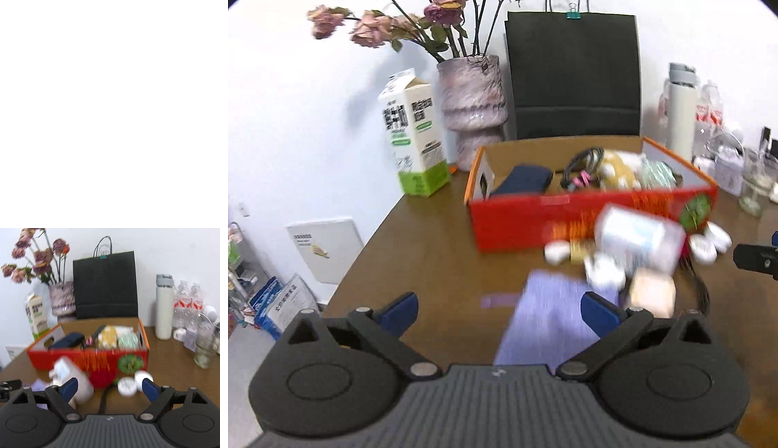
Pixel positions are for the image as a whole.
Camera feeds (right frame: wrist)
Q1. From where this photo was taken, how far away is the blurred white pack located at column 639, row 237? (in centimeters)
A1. Roughly 20.0 cm from the viewpoint.

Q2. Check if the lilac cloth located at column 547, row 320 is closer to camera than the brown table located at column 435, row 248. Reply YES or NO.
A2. YES

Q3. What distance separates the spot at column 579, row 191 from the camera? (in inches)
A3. It's 15.3 in away.

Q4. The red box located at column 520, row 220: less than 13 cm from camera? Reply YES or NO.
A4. NO

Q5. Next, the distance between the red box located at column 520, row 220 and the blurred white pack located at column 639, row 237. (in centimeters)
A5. 12.2 cm or so.

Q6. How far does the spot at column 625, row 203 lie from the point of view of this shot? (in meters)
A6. About 0.255 m from the camera.

